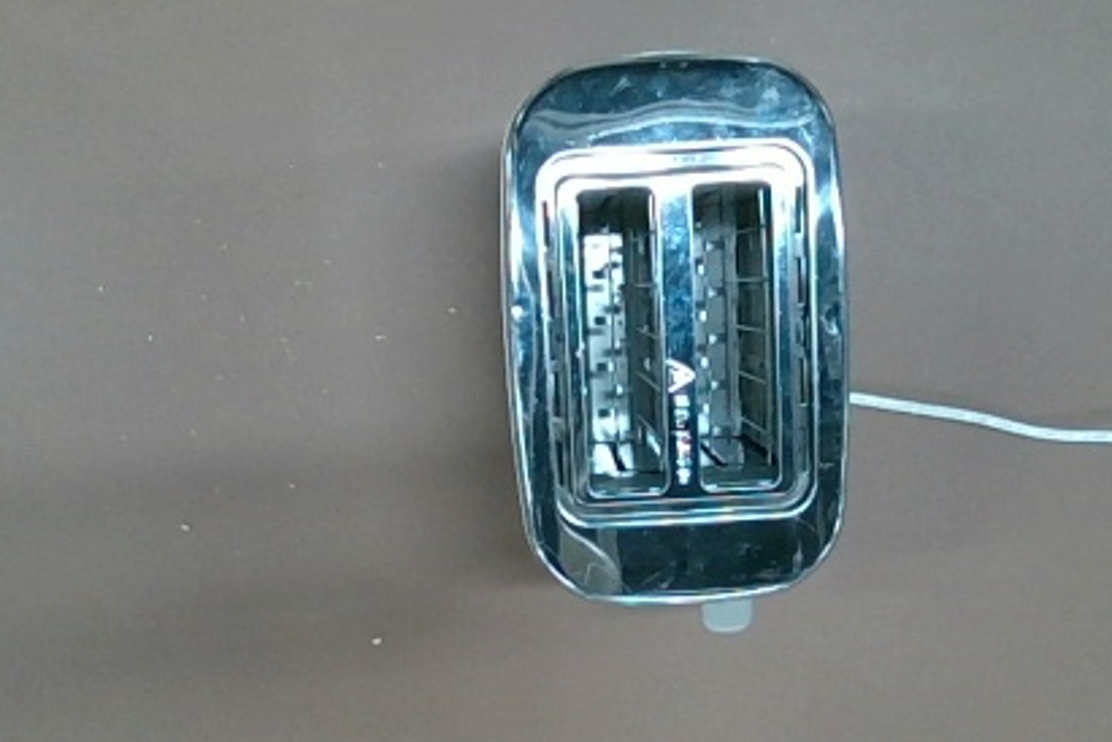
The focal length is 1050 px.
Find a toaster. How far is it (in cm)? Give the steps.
Location: (672, 228)
Opposite edges: (668, 54), (682, 601)
Size in the image = √((682 − 668)² + (601 − 54)²) = 547 px
True size ≈ 24.7 cm
Distance = focal length × true size ÷ size in the image = 1050 × 24.7 ÷ 547 = 47.4 cm
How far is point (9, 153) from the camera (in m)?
0.633
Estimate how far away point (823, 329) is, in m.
0.473
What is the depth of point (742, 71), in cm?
45.6
